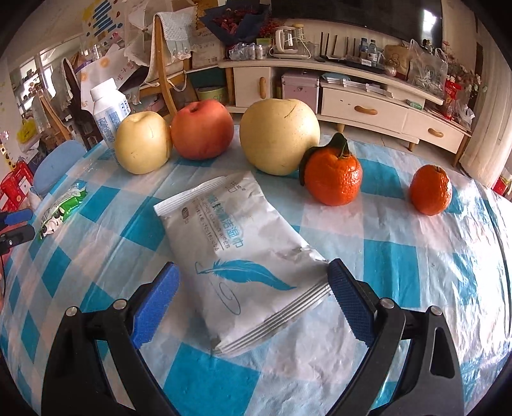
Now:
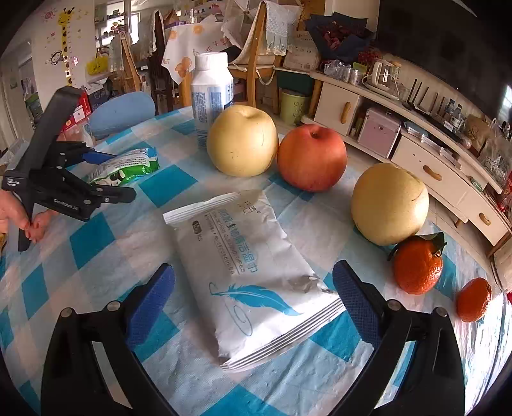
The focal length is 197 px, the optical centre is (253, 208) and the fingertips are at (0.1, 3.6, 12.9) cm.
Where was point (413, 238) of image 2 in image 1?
[311, 152]
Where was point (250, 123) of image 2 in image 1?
[139, 124]
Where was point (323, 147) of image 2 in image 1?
[201, 115]
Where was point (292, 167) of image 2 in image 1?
[183, 143]
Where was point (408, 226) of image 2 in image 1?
[294, 141]
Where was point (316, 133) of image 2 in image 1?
[195, 108]
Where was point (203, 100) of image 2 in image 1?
[106, 124]
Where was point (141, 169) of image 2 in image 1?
[74, 200]
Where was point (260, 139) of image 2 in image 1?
[149, 132]
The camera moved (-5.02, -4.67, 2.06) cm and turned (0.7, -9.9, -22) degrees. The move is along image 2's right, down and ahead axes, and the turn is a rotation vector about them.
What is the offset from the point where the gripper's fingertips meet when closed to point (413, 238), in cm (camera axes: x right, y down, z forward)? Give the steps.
In image 1: (311, 152)
Lens distortion: too large to triangulate
Depth ≈ 13.0 cm
Right of the camera ≈ 14.3 cm
Down from the camera ≈ 2.7 cm
From the fingertips = (right, down, depth) − fingertips = (14.3, 2.7, 13.0) − (0.1, 3.6, 12.9) = (14.2, -0.9, 0.1) cm
Between the fingers? no
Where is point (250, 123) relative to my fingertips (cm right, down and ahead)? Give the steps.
In image 1: (139, 124)
Lens distortion: too large to triangulate
Depth ≈ 17.8 cm
Right of the camera ≈ -0.3 cm
Down from the camera ≈ -8.3 cm
From the fingertips = (right, down, depth) − fingertips = (-0.3, -8.3, 17.8) − (0.1, 3.6, 12.9) = (-0.4, -11.9, 4.9) cm
Between the fingers? no
